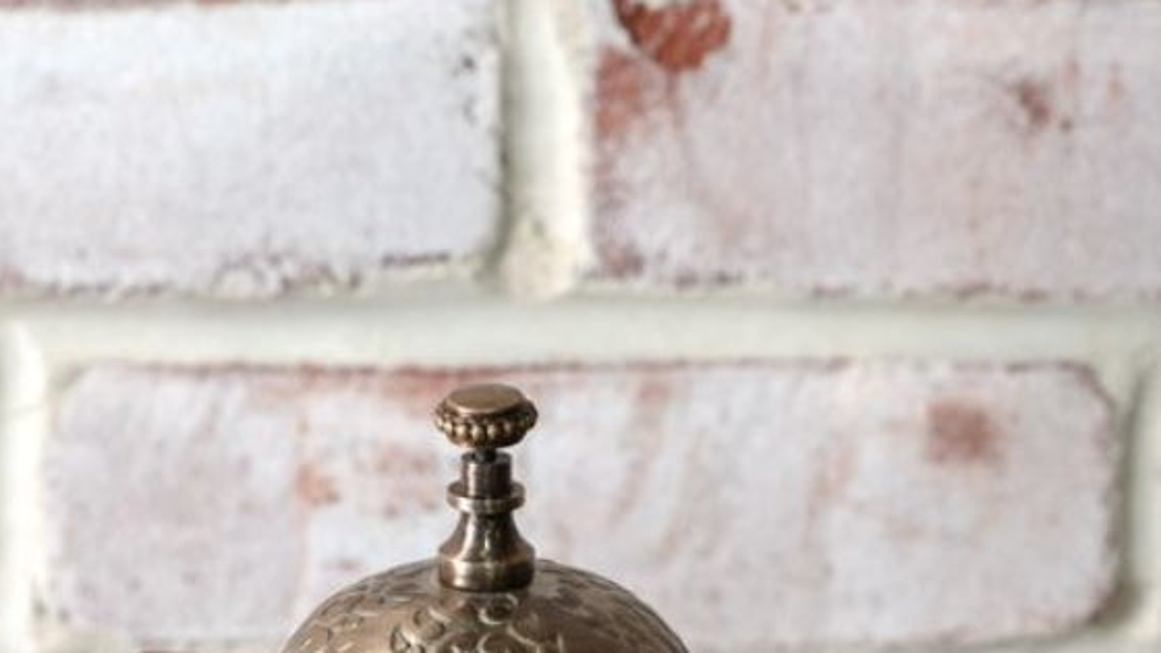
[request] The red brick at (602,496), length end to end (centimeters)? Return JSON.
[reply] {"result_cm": 21}
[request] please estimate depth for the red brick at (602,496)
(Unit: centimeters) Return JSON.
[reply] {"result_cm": 84}
